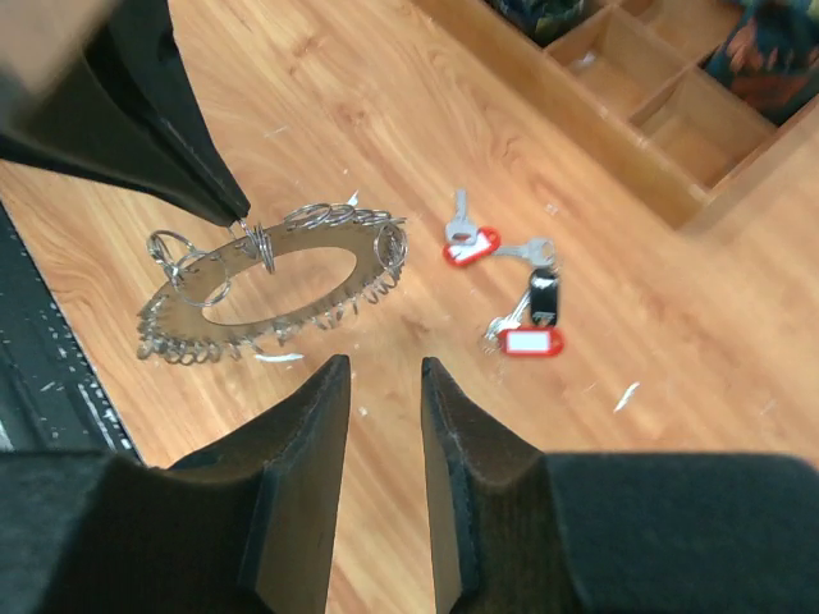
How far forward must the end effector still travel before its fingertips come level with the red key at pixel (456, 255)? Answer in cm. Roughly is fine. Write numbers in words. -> nineteen centimetres
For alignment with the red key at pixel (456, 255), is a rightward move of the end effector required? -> yes
